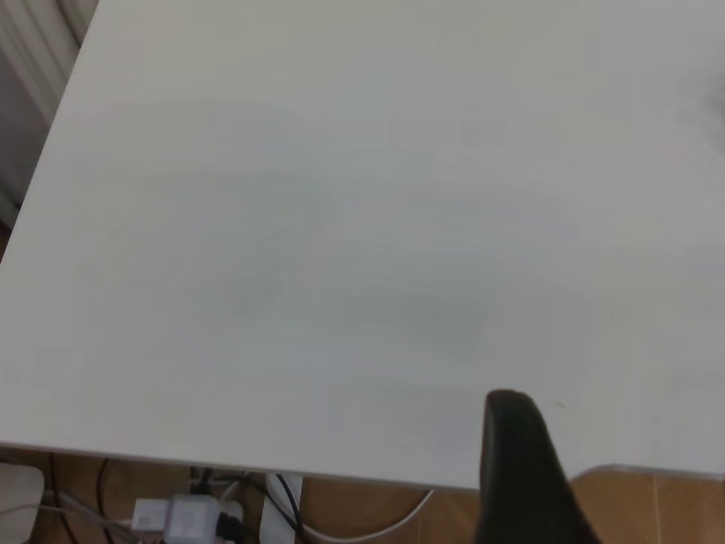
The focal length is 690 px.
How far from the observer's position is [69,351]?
19.80 inches

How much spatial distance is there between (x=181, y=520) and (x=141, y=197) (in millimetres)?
717

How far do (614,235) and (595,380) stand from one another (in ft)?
0.388

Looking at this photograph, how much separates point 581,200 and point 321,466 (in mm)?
285

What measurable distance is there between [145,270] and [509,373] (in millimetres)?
281

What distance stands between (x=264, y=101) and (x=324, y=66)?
2.47 inches

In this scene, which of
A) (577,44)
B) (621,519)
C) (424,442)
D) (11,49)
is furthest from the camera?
(621,519)

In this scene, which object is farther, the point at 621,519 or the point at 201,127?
the point at 621,519

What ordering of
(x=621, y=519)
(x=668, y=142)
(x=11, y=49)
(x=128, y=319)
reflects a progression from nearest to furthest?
1. (x=128, y=319)
2. (x=668, y=142)
3. (x=11, y=49)
4. (x=621, y=519)

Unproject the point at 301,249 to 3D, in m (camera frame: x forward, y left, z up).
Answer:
(0.534, 0.053, 0.024)

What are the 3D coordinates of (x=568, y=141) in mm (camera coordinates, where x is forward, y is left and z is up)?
(570, -161, 114)

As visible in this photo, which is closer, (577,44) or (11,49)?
(577,44)

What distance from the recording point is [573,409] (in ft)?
1.562

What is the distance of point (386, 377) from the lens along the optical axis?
1.604 feet

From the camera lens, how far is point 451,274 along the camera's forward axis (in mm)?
522

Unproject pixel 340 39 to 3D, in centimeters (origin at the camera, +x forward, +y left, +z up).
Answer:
(62.2, 2.7, 21.6)

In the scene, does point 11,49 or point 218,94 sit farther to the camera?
point 11,49

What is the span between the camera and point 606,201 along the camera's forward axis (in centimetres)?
54.5

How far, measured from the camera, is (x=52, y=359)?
501 millimetres

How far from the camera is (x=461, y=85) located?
597mm

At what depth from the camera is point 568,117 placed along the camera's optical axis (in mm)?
580

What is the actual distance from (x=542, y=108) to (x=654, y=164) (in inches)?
3.98

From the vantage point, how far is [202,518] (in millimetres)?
1107
